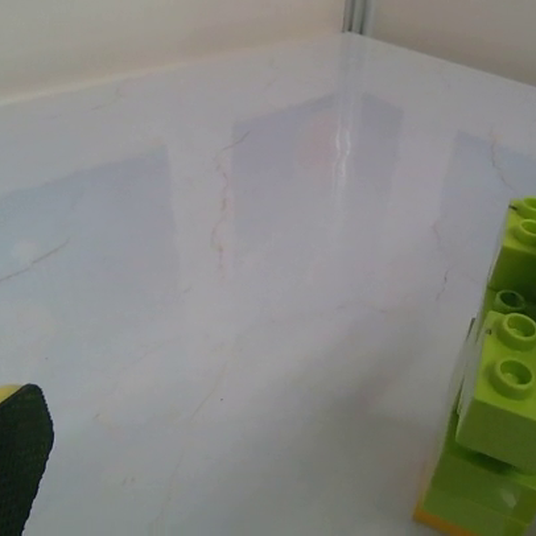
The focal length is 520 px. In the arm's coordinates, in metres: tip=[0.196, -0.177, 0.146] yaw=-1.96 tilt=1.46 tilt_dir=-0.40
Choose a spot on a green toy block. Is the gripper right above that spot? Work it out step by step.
Green toy block: pixel (518, 392)
Spot straight below the gripper: below the picture
Gap right in the picture ≈ 0.060 m
Gap up in the picture ≈ 0.029 m
Picture right, in the arm's axes = (cos(yaw), sin(yaw)) = (cos(-1.96), sin(-1.96)) = (-0.379, -0.925)
Picture up, in the arm's axes = (-sin(yaw), cos(yaw)) = (0.925, -0.379)
Move = gap right * picture right + gap up * picture up = 0.060 * (-0.379, -0.925) + 0.029 * (0.925, -0.379) = (0.004, -0.066) m
Goal = tip + move = (0.196, -0.177) + (0.004, -0.066) = (0.200, -0.243) m
Length of the move = sqrt(0.004^2 + (-0.066)^2) = 0.066 m
Lined up (within 0.02 m)? 0.066 >= 0.02, so no
